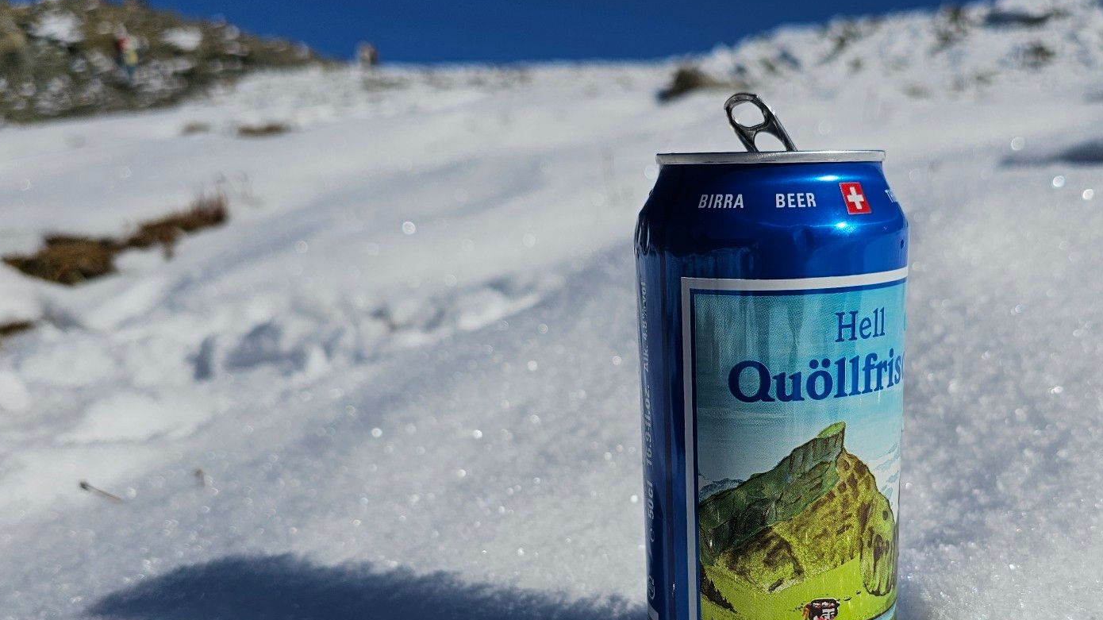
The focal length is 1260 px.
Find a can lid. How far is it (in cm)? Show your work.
Pixel: (754, 151)
Edges: (659, 152), (881, 151)
Apparent span = sqrt((881 - 659)**2 + (152 - 151)**2) = 222 px
True span ~ 5.5 cm
Depth = focal length * true span / apparent span = 1260 * 5.5 / 222 = 31.2 cm
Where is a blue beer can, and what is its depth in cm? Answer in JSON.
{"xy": [768, 422], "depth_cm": 30.1}
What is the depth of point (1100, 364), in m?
0.44
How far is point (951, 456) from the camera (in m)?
0.43
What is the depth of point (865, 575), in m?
0.32
